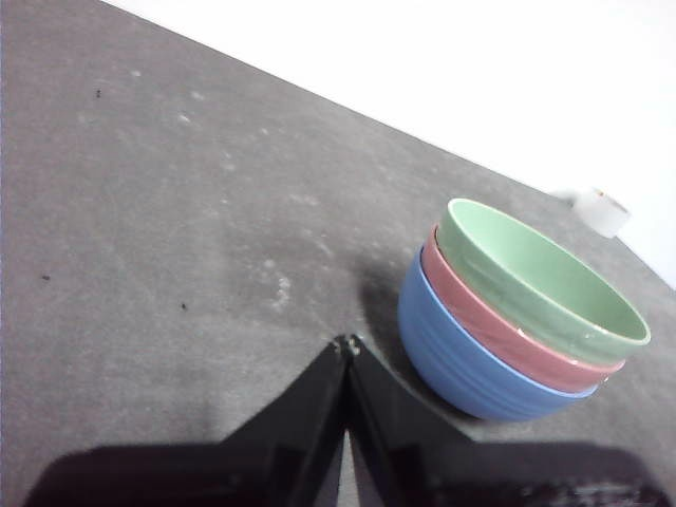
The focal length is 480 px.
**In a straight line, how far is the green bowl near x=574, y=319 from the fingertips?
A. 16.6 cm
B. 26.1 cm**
A

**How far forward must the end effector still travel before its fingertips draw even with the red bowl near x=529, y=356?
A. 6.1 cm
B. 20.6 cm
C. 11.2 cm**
C

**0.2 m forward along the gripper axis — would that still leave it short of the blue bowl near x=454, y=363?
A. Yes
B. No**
B

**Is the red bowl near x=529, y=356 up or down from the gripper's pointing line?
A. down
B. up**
A

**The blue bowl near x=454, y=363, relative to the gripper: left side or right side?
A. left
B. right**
B

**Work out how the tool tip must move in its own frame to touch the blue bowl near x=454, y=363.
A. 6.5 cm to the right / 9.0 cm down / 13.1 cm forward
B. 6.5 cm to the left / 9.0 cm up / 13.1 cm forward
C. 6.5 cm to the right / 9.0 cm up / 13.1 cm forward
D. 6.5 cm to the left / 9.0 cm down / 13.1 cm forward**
A

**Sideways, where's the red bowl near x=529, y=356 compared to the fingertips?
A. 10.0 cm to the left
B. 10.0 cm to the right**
B

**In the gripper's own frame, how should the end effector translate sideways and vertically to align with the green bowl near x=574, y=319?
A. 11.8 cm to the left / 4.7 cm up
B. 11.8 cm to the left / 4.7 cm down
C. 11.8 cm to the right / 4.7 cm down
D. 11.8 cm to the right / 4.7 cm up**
C

